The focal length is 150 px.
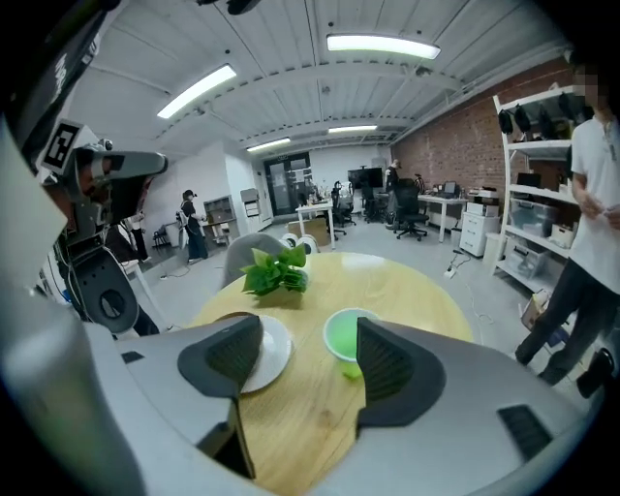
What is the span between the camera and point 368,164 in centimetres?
445.3

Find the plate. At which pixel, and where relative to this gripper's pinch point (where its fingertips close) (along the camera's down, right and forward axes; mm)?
[266, 350], offset (123, -62, 100)

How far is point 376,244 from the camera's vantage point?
2453 mm

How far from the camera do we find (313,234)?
2600mm

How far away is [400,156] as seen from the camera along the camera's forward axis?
146.01 inches

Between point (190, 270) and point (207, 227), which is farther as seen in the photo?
point (207, 227)

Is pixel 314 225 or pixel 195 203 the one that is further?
pixel 195 203

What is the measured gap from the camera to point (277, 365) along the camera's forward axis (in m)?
0.18

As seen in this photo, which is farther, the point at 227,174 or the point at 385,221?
the point at 385,221

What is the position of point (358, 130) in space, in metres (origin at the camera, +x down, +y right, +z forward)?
(-3.316, 1.456, 3.456)

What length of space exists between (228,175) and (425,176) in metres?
4.87

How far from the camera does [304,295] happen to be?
1.131 feet

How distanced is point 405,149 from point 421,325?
5045mm

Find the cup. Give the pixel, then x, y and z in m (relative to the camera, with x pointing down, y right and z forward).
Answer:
[347,338], at (0.131, 0.054, 0.180)

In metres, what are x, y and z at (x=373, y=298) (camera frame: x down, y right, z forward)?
(0.119, 0.143, 0.295)

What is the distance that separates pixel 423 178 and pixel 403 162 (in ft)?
3.68

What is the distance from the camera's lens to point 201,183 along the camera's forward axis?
315.4cm

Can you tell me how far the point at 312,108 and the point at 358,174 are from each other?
2780 mm

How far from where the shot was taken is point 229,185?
3.17 metres
